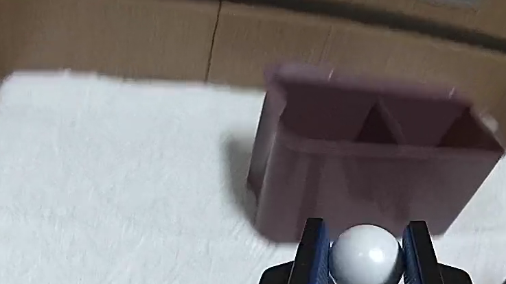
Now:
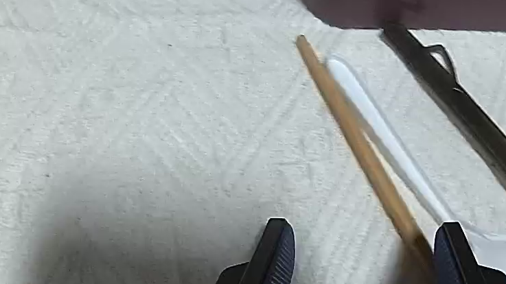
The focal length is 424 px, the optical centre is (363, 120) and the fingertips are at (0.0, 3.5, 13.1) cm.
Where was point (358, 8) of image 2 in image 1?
[286, 229]
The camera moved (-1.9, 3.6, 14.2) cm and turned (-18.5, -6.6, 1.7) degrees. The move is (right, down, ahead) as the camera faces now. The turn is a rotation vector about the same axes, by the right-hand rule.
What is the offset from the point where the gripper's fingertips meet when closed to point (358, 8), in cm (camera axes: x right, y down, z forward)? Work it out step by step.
In image 1: (286, 229)
Lens distortion: too large to triangulate
Depth by eye ≈ 18.0 cm
Right of the camera = (x - centre x) × depth / focal length = (358 - 363) × 18.0 / 424 = -0.2 cm
Down from the camera = (y - centre y) × depth / focal length = (8 - 120) × 18.0 / 424 = -4.8 cm
Offset = (right, down, depth) - fingertips = (-0.2, -4.8, 18.0) - (0.0, 3.5, 13.1) = (-0.2, -8.3, 4.9) cm
Between the fingers? no
